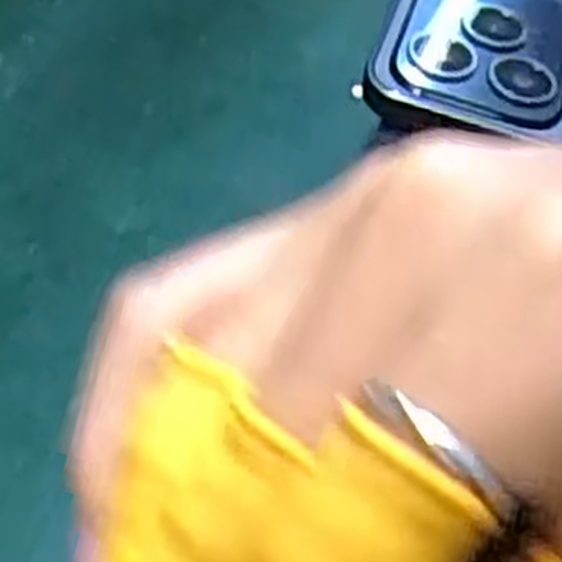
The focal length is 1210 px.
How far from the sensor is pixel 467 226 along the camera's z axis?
5.32 inches

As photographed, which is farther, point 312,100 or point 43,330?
point 312,100

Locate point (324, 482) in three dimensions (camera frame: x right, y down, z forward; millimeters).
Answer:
(5, 20, 125)

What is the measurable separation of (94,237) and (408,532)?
20.3 cm

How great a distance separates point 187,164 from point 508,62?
0.310 ft

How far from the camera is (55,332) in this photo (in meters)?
0.292

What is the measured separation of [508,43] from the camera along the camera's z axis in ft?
0.968

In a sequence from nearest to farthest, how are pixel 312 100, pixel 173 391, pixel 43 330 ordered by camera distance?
pixel 173 391 → pixel 43 330 → pixel 312 100

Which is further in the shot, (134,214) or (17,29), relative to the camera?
(17,29)

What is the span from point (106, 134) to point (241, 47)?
5.4cm

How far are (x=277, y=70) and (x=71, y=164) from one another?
71mm

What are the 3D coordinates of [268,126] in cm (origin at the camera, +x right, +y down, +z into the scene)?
(-0.4, -4.4, 34.6)

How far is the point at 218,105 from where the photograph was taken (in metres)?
0.350

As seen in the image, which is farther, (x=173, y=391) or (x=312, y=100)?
(x=312, y=100)

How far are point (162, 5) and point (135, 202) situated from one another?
0.293ft

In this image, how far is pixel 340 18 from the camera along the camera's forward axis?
0.378 metres

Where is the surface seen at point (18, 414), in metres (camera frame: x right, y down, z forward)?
(-0.056, 0.028, 0.273)

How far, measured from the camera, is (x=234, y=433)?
0.461 ft

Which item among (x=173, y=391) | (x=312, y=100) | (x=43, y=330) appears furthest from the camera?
(x=312, y=100)

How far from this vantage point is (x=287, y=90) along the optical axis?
35.5cm

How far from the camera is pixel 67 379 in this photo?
28.6cm

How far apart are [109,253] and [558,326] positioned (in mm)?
197

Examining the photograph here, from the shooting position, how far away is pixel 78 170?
1.074 ft
